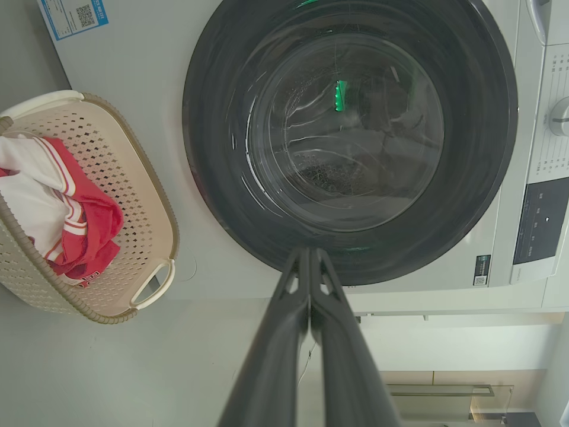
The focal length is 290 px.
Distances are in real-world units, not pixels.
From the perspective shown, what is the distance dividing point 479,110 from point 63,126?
0.557 meters

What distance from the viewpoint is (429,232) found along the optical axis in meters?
0.439

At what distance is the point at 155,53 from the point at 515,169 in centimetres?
58.4

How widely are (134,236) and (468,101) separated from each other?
0.549 meters

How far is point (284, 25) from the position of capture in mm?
386

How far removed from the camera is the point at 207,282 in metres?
0.613

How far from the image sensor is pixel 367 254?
1.573ft

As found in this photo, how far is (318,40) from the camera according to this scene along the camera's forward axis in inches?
15.71

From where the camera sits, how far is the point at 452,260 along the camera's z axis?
1.589 feet

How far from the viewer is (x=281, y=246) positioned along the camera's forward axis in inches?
19.47

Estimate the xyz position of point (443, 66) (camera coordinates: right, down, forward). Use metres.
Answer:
(0.214, -0.200, 0.372)

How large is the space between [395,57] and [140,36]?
373mm

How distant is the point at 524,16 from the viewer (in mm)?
340

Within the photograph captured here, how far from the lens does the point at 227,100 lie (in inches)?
17.11

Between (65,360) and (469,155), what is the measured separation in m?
0.724

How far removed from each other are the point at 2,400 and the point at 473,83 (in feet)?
2.529

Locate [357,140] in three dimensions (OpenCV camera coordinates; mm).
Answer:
(120, -119, 466)

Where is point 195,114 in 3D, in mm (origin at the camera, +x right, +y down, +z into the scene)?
(-130, -147, 447)
